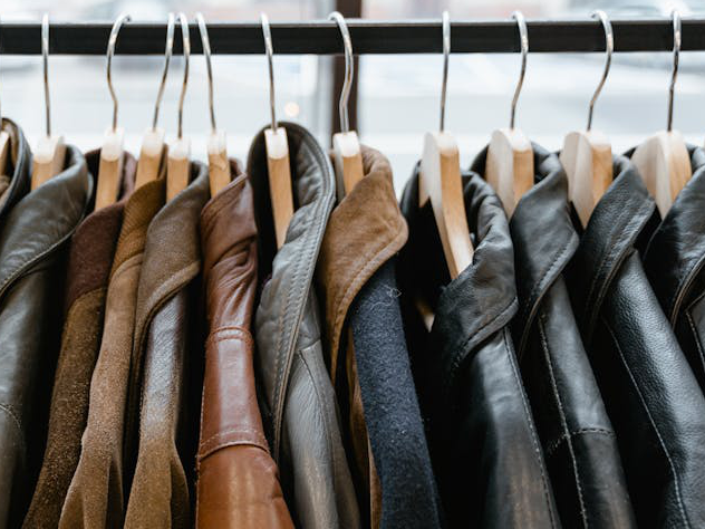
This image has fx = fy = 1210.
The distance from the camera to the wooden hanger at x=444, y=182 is 757 millimetres.
